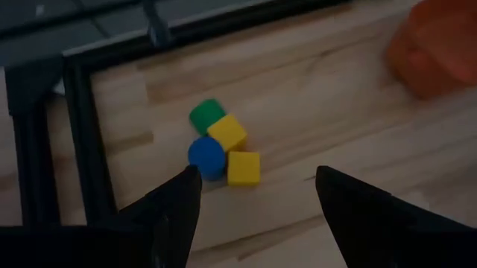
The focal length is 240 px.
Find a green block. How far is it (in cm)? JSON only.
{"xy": [207, 112], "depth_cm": 23.7}
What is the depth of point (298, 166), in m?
0.25
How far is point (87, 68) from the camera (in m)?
0.27
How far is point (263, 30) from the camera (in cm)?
28.9
